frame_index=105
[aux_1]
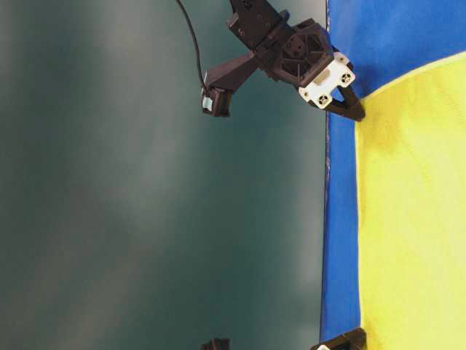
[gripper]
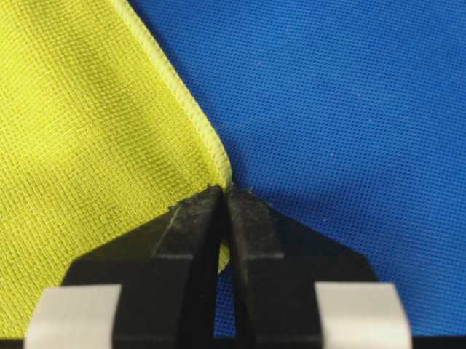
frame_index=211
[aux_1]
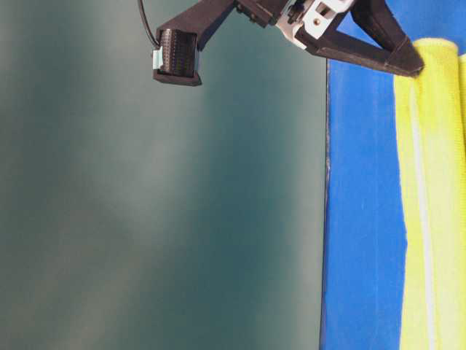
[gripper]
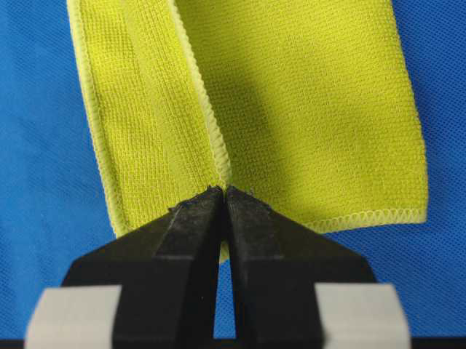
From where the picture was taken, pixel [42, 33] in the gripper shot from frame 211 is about 0.225 m away.
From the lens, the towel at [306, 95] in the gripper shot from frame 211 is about 0.195 m away.
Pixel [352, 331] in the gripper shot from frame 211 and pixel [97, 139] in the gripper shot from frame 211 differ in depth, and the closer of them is pixel [352, 331] in the gripper shot from frame 211.
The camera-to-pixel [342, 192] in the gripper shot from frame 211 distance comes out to 0.188 m.
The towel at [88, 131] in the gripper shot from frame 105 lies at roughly 0.167 m from the camera.
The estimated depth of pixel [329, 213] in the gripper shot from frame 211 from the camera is 0.187 m.
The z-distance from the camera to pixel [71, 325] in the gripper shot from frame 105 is 0.070 m.
